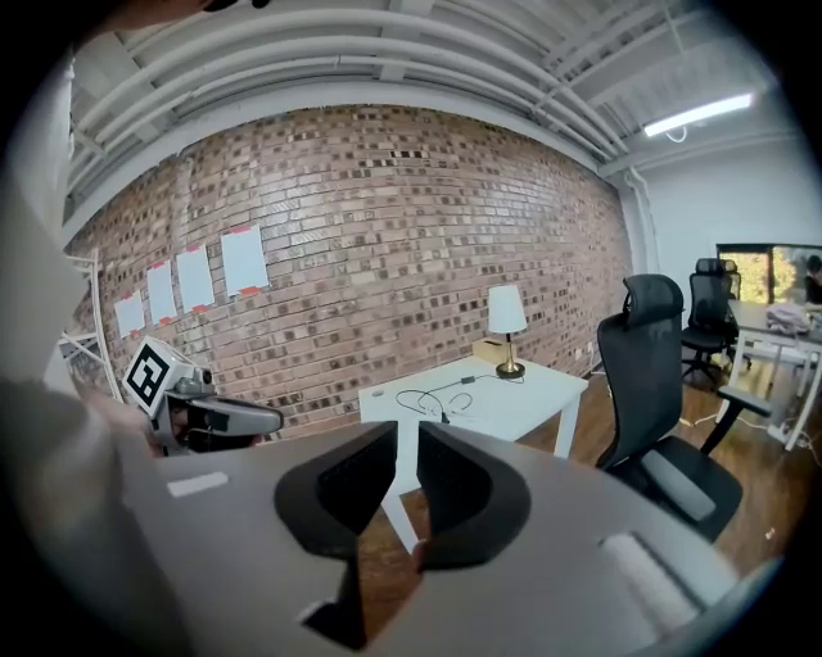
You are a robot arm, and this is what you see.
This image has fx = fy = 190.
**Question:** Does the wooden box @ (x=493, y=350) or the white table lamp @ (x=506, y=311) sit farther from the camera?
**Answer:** The wooden box is the more distant one.

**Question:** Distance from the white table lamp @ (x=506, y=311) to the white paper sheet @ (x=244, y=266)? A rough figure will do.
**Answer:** I'd say 115 cm.

